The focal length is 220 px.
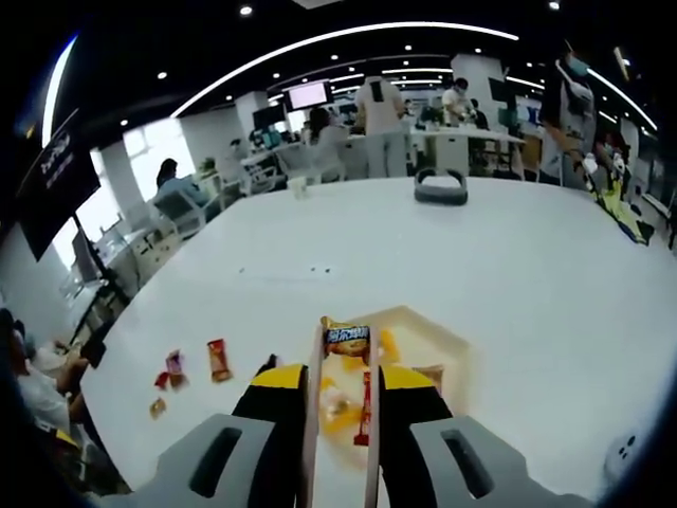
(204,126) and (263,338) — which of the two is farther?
(204,126)

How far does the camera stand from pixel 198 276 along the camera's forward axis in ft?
1.796

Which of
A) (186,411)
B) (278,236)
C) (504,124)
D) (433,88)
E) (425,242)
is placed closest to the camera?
(186,411)

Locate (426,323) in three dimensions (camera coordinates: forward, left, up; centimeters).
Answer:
(27.6, -11.3, -8.1)

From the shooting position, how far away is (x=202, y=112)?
3931 millimetres

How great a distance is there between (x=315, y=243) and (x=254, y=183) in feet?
6.664

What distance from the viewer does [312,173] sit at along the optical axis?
196.2cm

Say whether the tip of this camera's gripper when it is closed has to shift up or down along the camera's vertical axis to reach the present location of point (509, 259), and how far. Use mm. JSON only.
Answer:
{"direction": "up", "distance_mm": 60}

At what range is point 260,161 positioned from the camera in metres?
3.228

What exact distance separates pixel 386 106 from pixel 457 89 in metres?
2.128

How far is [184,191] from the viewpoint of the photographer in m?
1.502

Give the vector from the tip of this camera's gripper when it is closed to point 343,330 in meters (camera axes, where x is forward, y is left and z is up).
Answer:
(0.001, 0.010, 0.015)

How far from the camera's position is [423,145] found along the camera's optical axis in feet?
8.135

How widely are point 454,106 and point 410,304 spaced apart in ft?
12.385

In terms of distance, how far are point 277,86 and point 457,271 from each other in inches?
269.16

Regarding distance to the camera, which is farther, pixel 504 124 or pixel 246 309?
pixel 504 124

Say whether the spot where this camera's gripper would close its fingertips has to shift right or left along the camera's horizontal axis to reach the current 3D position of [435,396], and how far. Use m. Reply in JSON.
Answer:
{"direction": "right", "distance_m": 0.024}

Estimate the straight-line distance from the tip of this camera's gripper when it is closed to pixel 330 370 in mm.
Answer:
166

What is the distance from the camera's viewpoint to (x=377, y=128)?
187.0 centimetres

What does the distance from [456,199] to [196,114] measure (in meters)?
6.184

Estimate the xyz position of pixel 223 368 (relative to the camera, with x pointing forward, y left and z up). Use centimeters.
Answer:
(28.7, 18.4, -16.6)

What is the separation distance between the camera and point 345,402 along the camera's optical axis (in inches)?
8.72

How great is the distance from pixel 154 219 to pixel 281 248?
4420 millimetres

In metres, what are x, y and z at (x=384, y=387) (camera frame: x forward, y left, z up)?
(0.080, -0.017, -0.051)

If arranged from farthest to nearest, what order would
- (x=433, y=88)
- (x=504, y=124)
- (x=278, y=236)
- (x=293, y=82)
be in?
1. (x=293, y=82)
2. (x=433, y=88)
3. (x=504, y=124)
4. (x=278, y=236)

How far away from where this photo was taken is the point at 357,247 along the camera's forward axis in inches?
19.74
